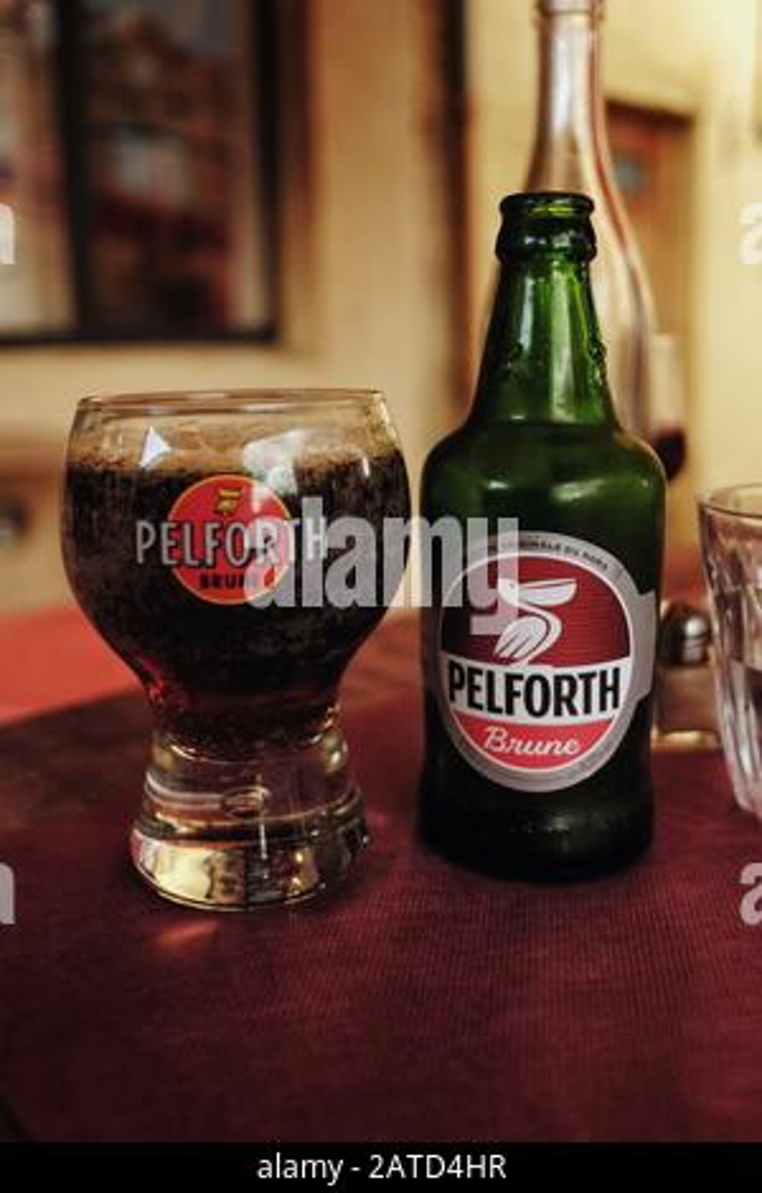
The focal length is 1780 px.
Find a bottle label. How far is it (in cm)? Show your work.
Pixel: (542, 658)
Opposite edges: (521, 790), (562, 536)
Size in pixels = √((562 - 521)² + (790 - 536)²) = 257 px
Real size ≈ 6.5 cm
Distance = focal length × real size / size in pixels = 1780 × 6.5 / 257 = 45.0 cm
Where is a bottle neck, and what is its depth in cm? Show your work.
Pixel: (544, 349)
Opposite edges: (544, 255), (547, 422)
Size in pixels = √((547 - 544)² + (422 - 255)²) = 167 px
Real size ≈ 4.5 cm
Distance = focal length × real size / size in pixels = 1780 × 4.5 / 167 = 48.0 cm
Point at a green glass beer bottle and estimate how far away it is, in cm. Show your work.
Pixel: (539, 585)
Opposite edges: (539, 874), (549, 194)
Size in pixels = √((549 - 539)² + (874 - 194)²) = 680 px
Real size ≈ 17.6 cm
Distance = focal length × real size / size in pixels = 1780 × 17.6 / 680 = 46.1 cm
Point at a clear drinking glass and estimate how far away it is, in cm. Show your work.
Pixel: (237, 620)
Opposite edges: (227, 397), (252, 904)
Size in pixels = √((252 - 227)² + (904 - 397)²) = 508 px
Real size ≈ 13.0 cm
Distance = focal length × real size / size in pixels = 1780 × 13.0 / 508 = 45.6 cm
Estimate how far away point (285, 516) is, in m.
0.442
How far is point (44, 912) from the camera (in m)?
0.453
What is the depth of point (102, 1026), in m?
0.401
